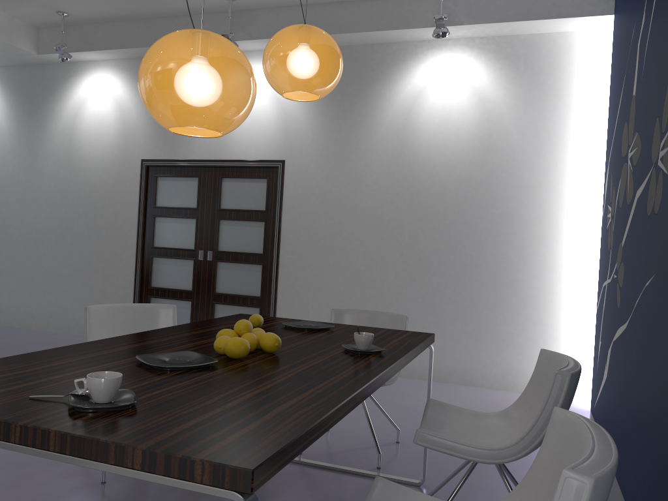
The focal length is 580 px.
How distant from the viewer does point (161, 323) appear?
3.38 meters

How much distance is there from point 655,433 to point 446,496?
3.38 feet

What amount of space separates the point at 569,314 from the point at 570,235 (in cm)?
69

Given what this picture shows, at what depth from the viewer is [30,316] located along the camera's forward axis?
6.99 meters

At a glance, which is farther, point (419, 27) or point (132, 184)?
point (132, 184)

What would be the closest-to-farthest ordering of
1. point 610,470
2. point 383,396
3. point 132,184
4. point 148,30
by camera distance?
point 610,470
point 383,396
point 148,30
point 132,184

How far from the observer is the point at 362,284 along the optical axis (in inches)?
222

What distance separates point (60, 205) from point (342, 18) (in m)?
3.97

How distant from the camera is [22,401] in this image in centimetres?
139

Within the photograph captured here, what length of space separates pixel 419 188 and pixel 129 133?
3388mm

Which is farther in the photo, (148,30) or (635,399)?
(148,30)

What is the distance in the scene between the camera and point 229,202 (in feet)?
20.2

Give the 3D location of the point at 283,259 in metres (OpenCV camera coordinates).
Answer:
(-0.52, 0.09, 5.91)

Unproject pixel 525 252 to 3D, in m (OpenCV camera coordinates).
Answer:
(1.70, 0.02, 5.15)

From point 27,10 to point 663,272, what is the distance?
6467 mm

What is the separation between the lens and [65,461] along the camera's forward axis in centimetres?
119

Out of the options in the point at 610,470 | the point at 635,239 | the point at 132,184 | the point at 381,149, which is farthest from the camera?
the point at 132,184

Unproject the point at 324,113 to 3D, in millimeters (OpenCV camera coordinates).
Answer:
(-95, -1374, 5787)

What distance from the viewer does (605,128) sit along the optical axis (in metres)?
4.95

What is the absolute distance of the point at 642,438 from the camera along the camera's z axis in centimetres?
257

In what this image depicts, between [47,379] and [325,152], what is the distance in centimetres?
445

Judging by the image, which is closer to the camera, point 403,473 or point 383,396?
point 403,473

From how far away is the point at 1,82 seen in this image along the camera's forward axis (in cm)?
719
